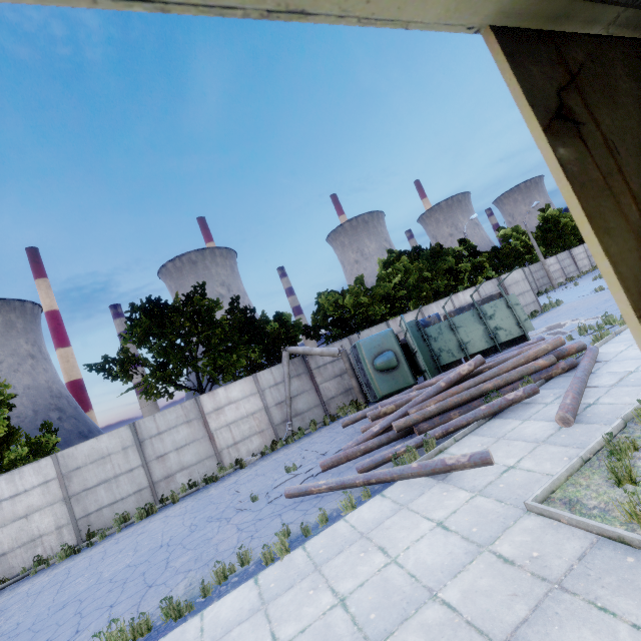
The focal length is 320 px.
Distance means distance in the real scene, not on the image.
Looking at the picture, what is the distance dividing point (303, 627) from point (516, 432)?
6.00 metres

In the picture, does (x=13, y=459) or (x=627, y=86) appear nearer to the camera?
(x=627, y=86)

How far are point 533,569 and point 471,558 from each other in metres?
0.79

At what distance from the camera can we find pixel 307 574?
557 centimetres

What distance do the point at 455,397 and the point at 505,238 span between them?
1701 inches

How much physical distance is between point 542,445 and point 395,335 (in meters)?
8.56

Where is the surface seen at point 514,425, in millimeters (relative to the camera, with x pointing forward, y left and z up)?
(7984, -4828, -2607)

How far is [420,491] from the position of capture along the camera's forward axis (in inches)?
265

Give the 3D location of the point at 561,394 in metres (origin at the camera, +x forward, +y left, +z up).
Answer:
(8.67, -6.52, -1.99)

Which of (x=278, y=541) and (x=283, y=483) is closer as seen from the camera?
(x=278, y=541)

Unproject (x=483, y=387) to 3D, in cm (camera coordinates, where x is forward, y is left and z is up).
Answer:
(990, -503, -206)

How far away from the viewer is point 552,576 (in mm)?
3791

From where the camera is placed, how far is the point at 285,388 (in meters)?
16.7

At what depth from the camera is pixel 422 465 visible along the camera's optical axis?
23.6 feet

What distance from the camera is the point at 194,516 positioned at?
35.2 ft

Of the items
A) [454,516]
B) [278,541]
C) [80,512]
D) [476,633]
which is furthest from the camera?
[80,512]

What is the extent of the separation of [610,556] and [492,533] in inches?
55.5

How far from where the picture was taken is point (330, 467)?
32.3ft

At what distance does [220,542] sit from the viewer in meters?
8.09

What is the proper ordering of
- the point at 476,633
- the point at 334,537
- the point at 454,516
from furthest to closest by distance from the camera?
the point at 334,537, the point at 454,516, the point at 476,633

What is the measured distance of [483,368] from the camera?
10938 mm

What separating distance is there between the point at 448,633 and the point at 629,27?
5171 mm

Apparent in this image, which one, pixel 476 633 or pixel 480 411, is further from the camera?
pixel 480 411
